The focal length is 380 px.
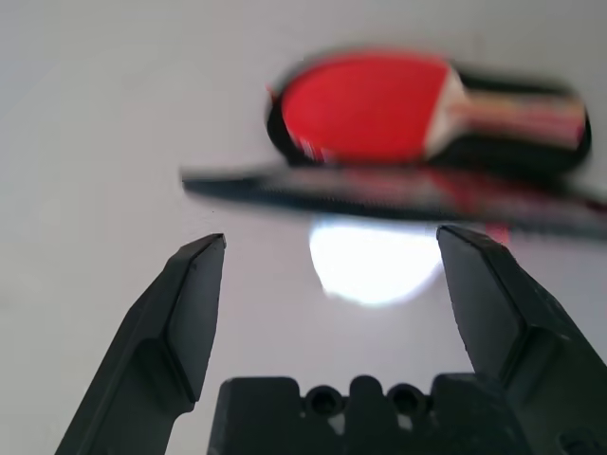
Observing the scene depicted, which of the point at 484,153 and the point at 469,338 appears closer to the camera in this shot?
the point at 469,338

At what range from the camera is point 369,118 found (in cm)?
35.5

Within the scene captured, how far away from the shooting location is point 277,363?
0.26 m

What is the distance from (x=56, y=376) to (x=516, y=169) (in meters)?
0.39

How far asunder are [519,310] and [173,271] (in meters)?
0.08

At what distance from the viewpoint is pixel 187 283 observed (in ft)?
0.30

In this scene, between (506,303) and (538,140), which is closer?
(506,303)

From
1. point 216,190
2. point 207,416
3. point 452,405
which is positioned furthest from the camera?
point 207,416

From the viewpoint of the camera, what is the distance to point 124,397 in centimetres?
6.7

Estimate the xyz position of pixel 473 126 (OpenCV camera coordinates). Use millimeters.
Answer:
(151, -90, 330)

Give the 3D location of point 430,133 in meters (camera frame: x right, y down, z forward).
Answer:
(0.113, -0.085, 0.333)

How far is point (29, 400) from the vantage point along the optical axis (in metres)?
0.27

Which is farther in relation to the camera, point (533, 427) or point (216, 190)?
point (216, 190)

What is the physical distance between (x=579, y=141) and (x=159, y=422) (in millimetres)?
360

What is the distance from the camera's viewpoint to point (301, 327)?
27.1cm

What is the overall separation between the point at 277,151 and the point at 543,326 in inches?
12.89

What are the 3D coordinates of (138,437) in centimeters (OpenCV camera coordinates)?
(-3.1, 4.0, 7.1)

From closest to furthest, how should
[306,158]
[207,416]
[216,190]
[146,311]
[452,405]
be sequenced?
[452,405] < [146,311] < [216,190] < [207,416] < [306,158]

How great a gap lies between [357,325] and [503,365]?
7.52 inches

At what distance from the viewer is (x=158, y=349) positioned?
0.08m

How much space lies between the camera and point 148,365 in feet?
0.25

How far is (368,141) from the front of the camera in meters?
0.34
